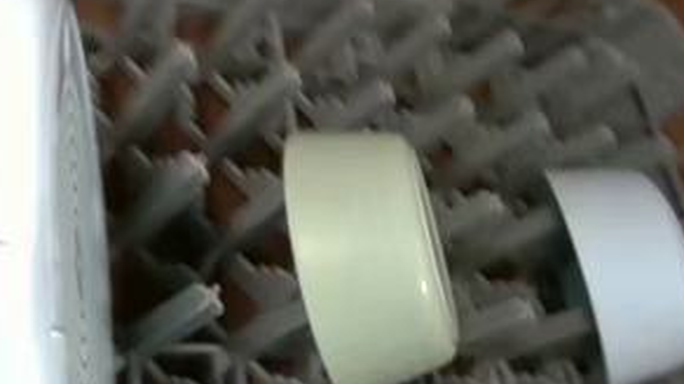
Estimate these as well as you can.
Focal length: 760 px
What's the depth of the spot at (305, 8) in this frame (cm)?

44.9 cm

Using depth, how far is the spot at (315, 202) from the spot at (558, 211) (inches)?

6.4 in

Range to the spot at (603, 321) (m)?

0.389 m

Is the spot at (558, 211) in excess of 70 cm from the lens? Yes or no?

no

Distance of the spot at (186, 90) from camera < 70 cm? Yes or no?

yes

